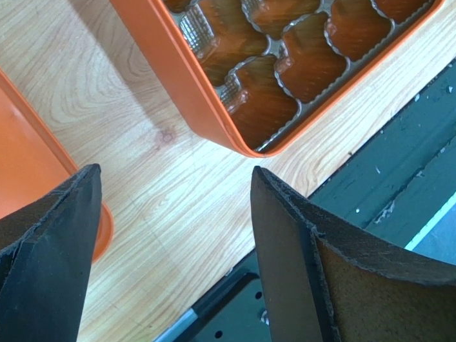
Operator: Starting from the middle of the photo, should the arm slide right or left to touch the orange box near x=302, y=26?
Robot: right
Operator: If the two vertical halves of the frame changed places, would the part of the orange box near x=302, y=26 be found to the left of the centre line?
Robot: yes
